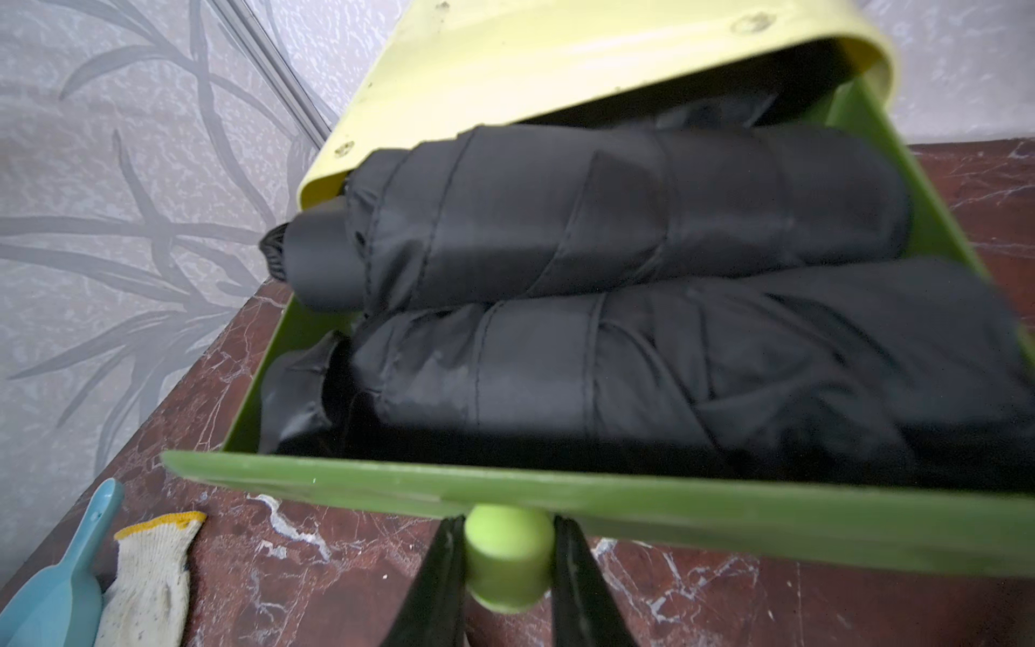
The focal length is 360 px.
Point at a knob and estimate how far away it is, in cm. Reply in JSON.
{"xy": [505, 559], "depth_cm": 7.5}
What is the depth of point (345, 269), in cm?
9.8
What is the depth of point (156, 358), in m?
0.530
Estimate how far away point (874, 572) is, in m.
0.195
